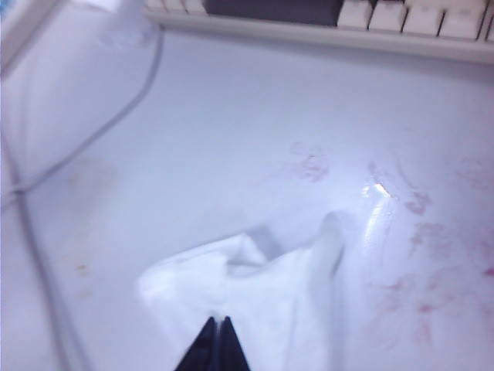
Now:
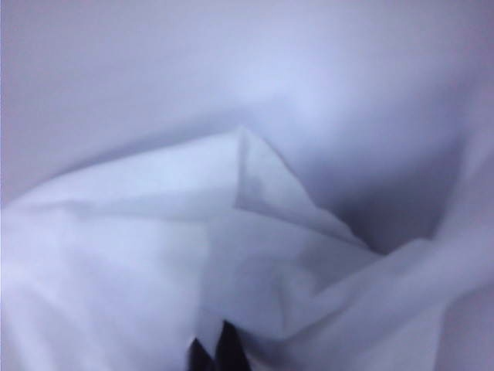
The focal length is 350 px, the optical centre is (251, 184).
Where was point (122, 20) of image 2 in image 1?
[452, 141]
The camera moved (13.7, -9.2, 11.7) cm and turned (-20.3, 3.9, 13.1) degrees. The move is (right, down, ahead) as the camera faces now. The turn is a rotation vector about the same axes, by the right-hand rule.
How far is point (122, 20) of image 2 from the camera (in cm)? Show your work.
Match in image 1: (452, 141)
Lens distortion: small
Without the rotation = (452, 141) rotated by (20.3, -3.9, -13.1) degrees = (415, -40)
Disparity in x = 415 − 122 = 293 px
Pixels from centre = 415 − 251 = 164 px
Depth = (focal length × move right − pixels from centre × move ahead) ÷ disparity = (350 × 13.7 − 164 × 11.7) ÷ 293 = (4795 − 1918.8) ÷ 293 = 2876.2 ÷ 293 = 9.8 cm
